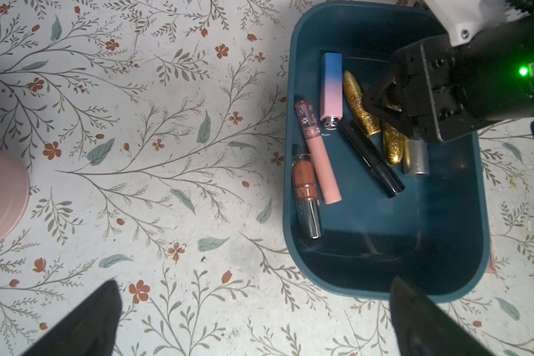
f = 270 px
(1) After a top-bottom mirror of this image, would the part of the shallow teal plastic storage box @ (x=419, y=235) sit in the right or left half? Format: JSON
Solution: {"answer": "right"}
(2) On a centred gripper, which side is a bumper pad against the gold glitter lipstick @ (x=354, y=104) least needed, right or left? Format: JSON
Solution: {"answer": "left"}
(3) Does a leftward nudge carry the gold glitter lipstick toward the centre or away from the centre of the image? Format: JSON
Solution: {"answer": "toward the centre"}
